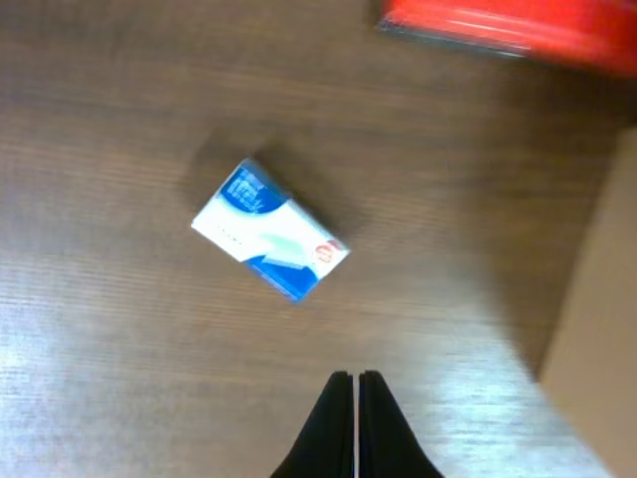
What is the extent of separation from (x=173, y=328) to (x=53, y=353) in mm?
50

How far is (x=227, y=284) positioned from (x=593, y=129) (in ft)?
0.556

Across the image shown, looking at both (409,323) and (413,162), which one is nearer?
(413,162)

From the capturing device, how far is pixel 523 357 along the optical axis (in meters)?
0.203

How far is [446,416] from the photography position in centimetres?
21.1

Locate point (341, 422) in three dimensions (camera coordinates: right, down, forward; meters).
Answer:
(0.004, 0.030, 0.069)

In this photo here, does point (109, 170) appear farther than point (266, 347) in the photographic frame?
No

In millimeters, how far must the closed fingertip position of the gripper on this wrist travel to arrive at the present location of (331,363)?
107

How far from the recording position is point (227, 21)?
15.8 cm

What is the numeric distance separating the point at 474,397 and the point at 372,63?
0.538 ft

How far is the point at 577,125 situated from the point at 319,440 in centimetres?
17.2

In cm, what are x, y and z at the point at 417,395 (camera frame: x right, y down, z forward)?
(4.8, 7.6, 20.6)

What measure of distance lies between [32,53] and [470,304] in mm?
197

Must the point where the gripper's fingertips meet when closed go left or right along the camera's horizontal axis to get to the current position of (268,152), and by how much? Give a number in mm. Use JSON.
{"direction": "left", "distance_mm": 28}

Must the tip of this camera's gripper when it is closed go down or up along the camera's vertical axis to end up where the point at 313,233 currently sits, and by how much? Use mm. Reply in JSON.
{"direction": "up", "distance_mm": 36}

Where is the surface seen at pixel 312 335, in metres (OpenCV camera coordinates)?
(-0.002, 0.043, 0.194)

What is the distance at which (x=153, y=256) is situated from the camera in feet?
0.593

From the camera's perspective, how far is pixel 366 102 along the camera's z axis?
0.547 feet

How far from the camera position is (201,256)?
18.2 cm

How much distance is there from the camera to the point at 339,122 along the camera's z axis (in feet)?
0.553

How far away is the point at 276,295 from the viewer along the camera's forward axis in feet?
0.617

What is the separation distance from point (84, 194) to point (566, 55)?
18.1cm

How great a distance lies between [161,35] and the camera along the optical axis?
158 millimetres

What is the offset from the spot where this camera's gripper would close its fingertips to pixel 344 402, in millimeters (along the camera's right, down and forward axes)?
(-4, -5, -18)
